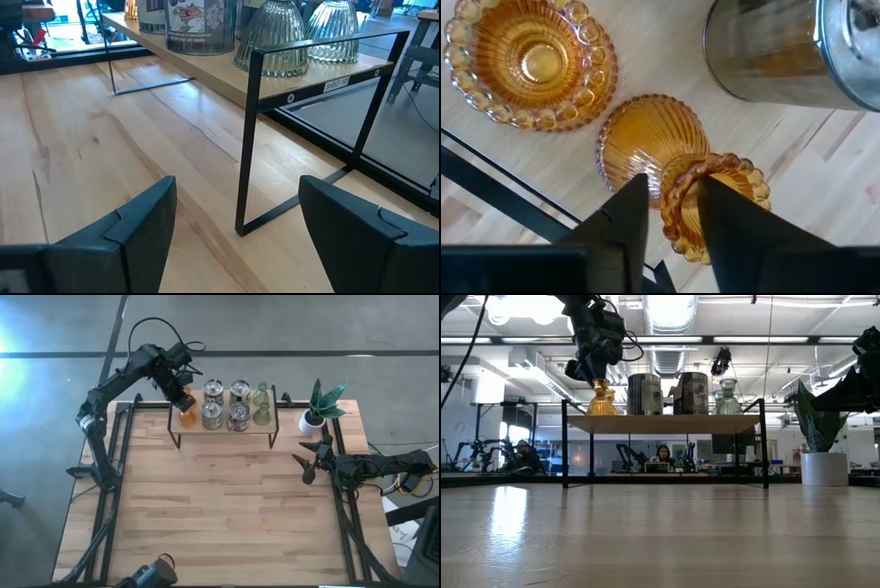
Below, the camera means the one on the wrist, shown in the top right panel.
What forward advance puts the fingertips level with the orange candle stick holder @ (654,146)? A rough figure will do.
That'd be 1 inch.
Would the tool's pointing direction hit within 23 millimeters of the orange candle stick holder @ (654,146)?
Yes.
